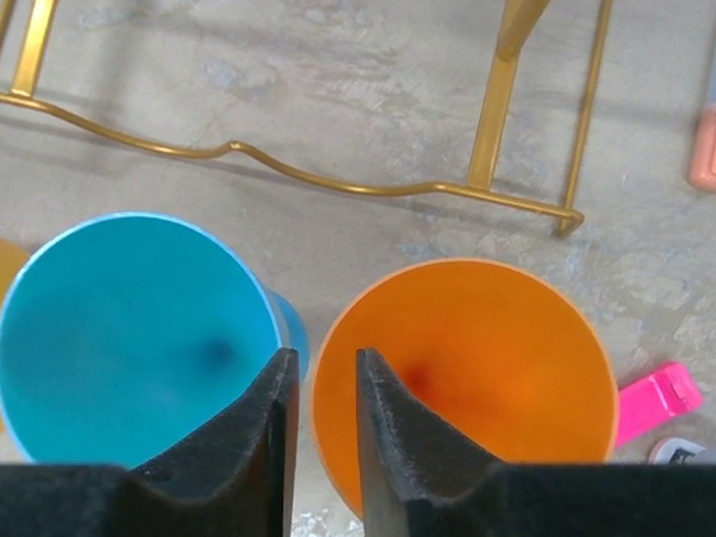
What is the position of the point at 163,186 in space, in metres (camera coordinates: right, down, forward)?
(-0.109, -0.046, 0.338)

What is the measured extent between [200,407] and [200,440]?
18.6 cm

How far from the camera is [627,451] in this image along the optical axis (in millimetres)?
323

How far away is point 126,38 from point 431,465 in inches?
13.56

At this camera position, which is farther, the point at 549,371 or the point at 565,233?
the point at 565,233

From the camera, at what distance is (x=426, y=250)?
33.7 centimetres

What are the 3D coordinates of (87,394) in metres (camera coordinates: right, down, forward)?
(-0.092, 0.042, 0.199)

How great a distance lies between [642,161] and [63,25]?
33.8 cm

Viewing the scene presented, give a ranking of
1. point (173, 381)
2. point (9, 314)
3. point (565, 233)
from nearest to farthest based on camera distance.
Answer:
point (9, 314) → point (173, 381) → point (565, 233)

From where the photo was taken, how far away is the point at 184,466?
0.075 metres

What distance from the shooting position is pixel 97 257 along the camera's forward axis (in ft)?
0.597

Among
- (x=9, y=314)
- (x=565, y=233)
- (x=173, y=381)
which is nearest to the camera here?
(x=9, y=314)

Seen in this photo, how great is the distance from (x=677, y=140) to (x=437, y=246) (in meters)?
0.147

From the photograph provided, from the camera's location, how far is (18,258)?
0.202 meters

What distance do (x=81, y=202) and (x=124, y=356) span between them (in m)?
0.146

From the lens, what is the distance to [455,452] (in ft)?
0.274

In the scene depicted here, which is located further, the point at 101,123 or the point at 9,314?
the point at 101,123

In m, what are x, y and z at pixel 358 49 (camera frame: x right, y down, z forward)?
(-0.001, -0.124, 0.349)

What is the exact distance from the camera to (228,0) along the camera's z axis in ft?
1.154

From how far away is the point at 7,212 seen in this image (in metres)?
0.335

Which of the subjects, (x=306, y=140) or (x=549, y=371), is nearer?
(x=549, y=371)

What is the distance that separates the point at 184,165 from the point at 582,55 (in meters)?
0.233

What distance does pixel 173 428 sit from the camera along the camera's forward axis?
238 millimetres
